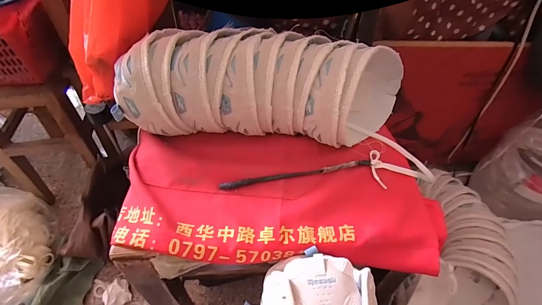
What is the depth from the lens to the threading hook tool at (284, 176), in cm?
42.8
